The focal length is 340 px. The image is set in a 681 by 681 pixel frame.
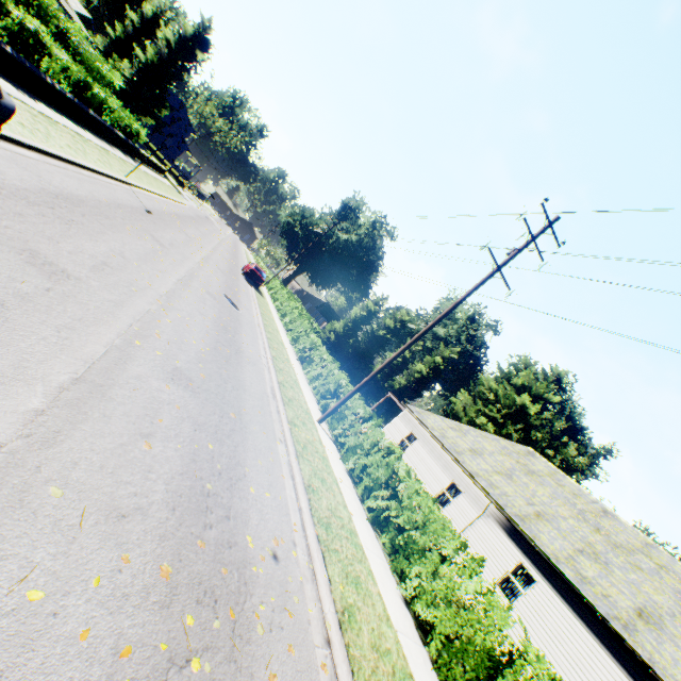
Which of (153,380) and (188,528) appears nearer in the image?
(188,528)

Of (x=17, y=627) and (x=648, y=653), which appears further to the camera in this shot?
(x=648, y=653)

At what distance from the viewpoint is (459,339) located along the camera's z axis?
62.8 meters

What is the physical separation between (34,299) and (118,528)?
3.23 meters

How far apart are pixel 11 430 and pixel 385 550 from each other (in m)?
8.77

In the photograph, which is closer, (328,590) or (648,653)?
(328,590)

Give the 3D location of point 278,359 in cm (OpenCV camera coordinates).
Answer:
(-278, 83, 1521)

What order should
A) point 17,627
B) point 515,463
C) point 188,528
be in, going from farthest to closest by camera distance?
point 515,463
point 188,528
point 17,627

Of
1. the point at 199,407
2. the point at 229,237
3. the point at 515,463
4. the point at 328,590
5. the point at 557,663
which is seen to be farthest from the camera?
the point at 229,237

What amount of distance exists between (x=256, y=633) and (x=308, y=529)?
254cm

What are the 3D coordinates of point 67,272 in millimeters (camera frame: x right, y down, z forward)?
(-4465, -1105, 5570)

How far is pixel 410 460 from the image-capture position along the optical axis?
21906 millimetres

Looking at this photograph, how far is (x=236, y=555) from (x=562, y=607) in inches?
582

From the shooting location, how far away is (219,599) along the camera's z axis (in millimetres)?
3492

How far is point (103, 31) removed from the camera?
66.2m

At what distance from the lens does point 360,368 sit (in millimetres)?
49219

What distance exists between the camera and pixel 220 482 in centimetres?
498

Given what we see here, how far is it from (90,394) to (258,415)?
4.51 metres

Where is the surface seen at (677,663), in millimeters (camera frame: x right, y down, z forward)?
(10563, 10129, 10680)

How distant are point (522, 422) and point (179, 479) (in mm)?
50592

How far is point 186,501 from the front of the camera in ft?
13.4

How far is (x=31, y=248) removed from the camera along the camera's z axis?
5.20 m

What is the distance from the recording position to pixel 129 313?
6.38 meters
